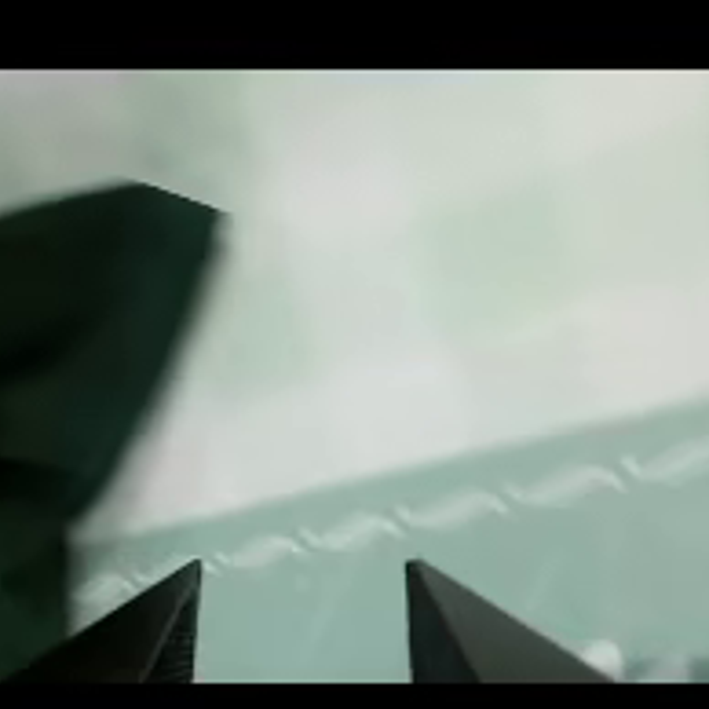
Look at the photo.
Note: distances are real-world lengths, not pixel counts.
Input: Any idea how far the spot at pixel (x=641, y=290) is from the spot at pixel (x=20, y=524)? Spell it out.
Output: twenty-five centimetres
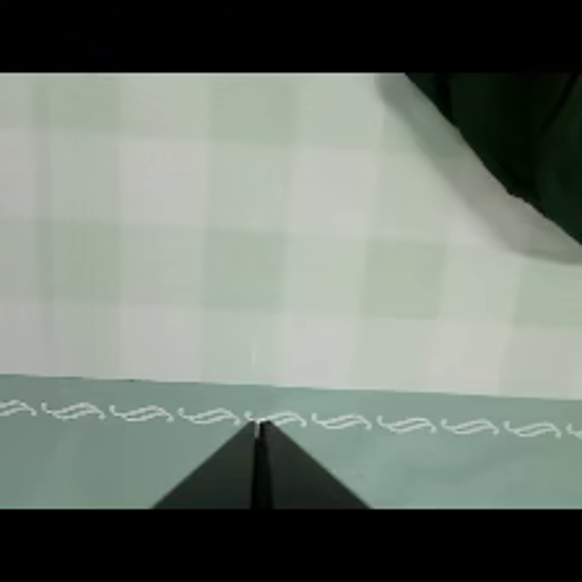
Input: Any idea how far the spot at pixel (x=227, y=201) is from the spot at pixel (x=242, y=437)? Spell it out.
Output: fifteen centimetres
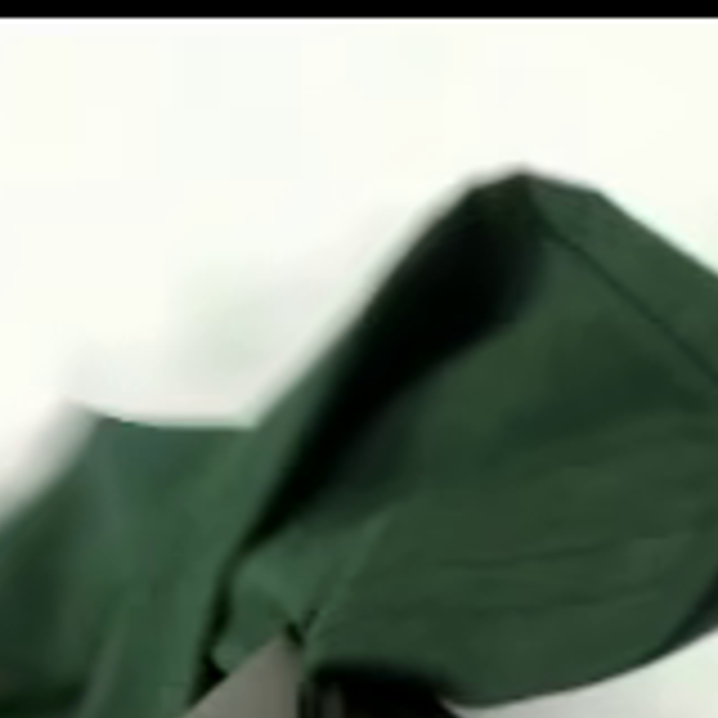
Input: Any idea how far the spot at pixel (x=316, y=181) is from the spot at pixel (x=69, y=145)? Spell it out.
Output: twelve centimetres
